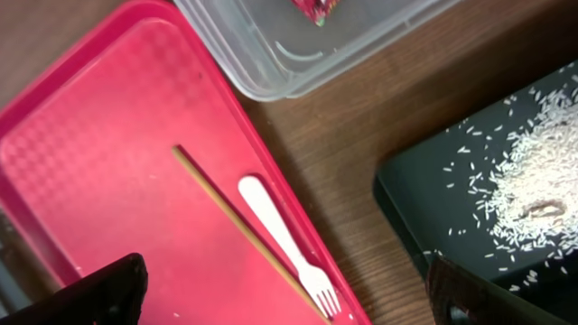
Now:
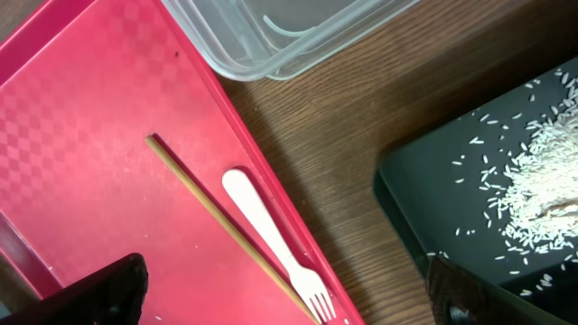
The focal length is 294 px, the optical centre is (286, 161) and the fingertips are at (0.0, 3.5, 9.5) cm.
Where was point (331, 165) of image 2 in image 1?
[335, 172]
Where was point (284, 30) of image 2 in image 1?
[294, 55]
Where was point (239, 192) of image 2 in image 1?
[254, 197]
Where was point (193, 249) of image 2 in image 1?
[209, 249]
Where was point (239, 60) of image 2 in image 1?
[260, 83]
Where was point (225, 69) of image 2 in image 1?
[251, 92]
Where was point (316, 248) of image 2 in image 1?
[323, 248]
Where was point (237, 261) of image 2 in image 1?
[250, 260]
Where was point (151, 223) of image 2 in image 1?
[172, 225]
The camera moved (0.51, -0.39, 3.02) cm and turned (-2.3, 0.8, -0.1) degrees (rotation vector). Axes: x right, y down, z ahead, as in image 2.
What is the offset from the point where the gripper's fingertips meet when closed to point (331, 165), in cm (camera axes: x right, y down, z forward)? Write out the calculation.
In image 1: (335, 172)
Lens distortion: small
Corrected for the turn = (335, 172) rotated by (2.3, -0.8, 0.1) degrees = (331, 160)
Parallax in y = 160 − 165 = -5 px, too small to triangulate
Depth by eye ≈ 23.6 cm
Right of the camera = (x − centre x) × depth ÷ focal length = (331 − 286) × 23.6 ÷ 294 = 3.6 cm
Down from the camera = (y − centre y) × depth ÷ focal length = (165 − 161) × 23.6 ÷ 294 = 0.3 cm
From the fingertips = (right, down, depth) − fingertips = (3.6, 0.3, 23.6) − (0.0, 3.5, 9.5) = (3.6, -3.2, 14.1) cm
Between the fingers? no
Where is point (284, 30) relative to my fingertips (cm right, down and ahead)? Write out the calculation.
In image 1: (294, 55)
Lens distortion: small
Corrected for the turn = (294, 55) rotated by (2.3, -0.8, 0.1) degrees = (290, 42)
Parallax in y = 42 − 30 = 12 px
Pixels from centre = 42 − 161 = -119 px
Depth = (focal length × move down − pixels from centre × move ahead) ÷ parallax = (294 × (-0.39) − (-119) × 3.02) ÷ 12 = (-114.66 − (-359.38)) ÷ 12 = 244.72 ÷ 12 = 20.4 cm
Right of the camera = (x − centre x) × depth ÷ focal length = (284 − 286) × 20.4 ÷ 294 = -0.1 cm
Down from the camera = (y − centre y) × depth ÷ focal length = (30 − 161) × 20.4 ÷ 294 = -9.1 cm
From the fingertips = (right, down, depth) − fingertips = (-0.1, -9.1, 20.4) − (0.0, 3.5, 9.5) = (-0.1, -12.6, 10.9) cm
Between the fingers? no
